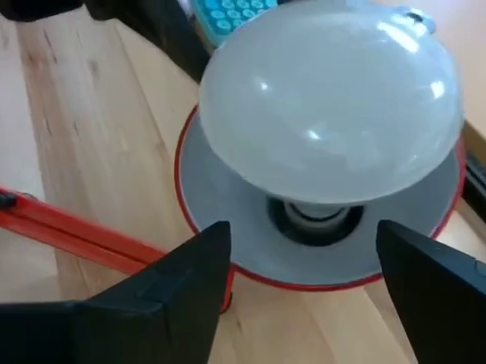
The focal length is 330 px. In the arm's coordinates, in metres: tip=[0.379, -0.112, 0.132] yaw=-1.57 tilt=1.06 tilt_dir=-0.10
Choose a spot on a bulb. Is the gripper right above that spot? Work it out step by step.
Bulb: pixel (330, 102)
Going straight down, the gripper lands at: (263, 338)
Offset right in the picture ≈ 0.000 m
Offset up in the picture ≈ 0.036 m
Picture right, in the arm's axes = (cos(yaw), sin(yaw)) = (cos(-1.57), sin(-1.57)) = (0.001, -1.000)
Picture up, in the arm's axes = (-sin(yaw), cos(yaw)) = (1.000, 0.001)
Move = offset right × picture right + offset up × picture up = 0.000 × (0.001, -1.000) + 0.036 × (1.000, 0.001) = (0.036, 0.000) m
Target = tip + move = (0.379, -0.112) + (0.036, 0.000) = (0.415, -0.112) m
Distance to move = √(0.036² + 0.000²) = 0.036 m
Lined up (within 0.02 m)? 0.036 ≥ 0.02, so no
